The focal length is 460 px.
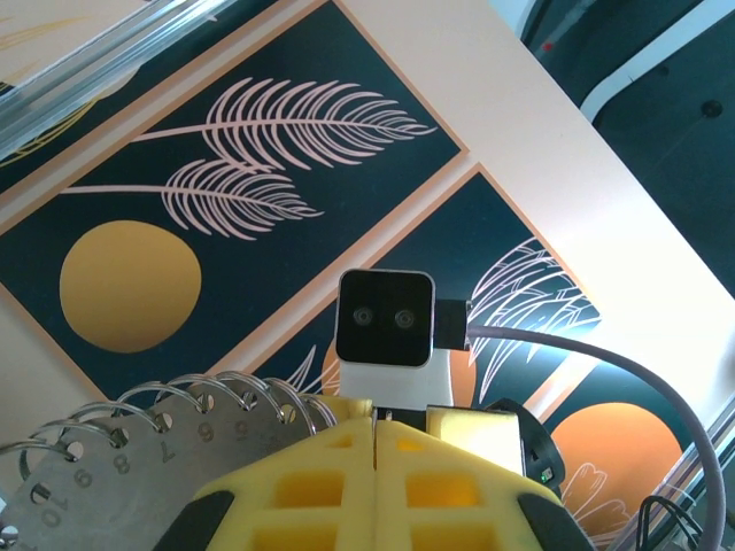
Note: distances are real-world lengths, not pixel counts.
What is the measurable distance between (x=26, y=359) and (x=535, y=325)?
0.70 metres

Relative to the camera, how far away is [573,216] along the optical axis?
720mm

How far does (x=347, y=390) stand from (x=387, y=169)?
53.3 centimetres

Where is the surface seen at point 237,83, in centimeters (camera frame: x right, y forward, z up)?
(-18.5, 65.4, 28.2)

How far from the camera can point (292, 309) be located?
0.64 metres

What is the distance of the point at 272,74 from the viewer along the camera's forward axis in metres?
0.66

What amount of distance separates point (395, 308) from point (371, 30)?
24.96 inches

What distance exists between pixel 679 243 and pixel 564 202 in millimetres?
216

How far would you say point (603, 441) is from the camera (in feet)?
2.29

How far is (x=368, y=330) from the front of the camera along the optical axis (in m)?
0.20

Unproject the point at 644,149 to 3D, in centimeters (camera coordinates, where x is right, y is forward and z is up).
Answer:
(150.8, 242.7, 69.2)

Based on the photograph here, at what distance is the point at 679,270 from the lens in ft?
2.44

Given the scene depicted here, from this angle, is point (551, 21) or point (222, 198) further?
point (551, 21)

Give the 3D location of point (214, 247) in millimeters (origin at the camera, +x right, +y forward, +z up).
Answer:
(-209, 629, 43)

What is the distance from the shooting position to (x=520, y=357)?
0.69m

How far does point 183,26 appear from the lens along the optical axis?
0.64 m

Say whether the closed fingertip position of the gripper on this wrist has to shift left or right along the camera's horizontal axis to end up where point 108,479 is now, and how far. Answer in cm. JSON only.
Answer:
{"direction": "left", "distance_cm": 7.9}

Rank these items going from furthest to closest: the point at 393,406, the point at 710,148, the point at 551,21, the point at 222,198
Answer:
the point at 710,148, the point at 551,21, the point at 222,198, the point at 393,406

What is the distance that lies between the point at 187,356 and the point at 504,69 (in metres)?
0.65

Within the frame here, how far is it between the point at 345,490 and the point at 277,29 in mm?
737

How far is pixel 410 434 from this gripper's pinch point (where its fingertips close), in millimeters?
14

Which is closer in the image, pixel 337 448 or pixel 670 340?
pixel 337 448

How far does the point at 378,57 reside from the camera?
0.69 metres

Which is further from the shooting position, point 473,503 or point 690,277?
point 690,277

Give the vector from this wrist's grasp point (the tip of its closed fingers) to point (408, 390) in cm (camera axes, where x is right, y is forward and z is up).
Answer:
(1.7, 9.6, -1.3)

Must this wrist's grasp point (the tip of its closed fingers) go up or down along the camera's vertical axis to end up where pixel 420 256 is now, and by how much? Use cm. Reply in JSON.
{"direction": "up", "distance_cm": 6.6}

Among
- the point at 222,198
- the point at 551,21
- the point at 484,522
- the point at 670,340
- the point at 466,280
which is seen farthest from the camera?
the point at 551,21
